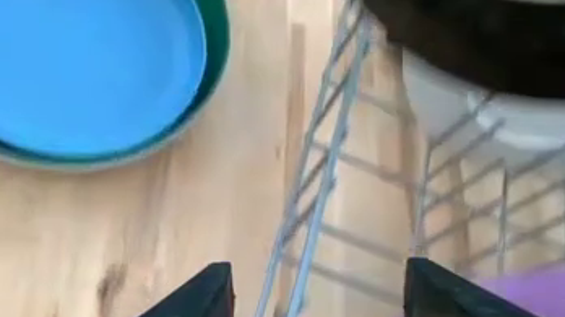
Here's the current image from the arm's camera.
If only the right half of the picture were blacked out, would the blue plate @ 62,25 be mostly blacked out too?
No.

Which half of the photo could you skip when looking for the blue plate @ 62,25, left or right?
Right.

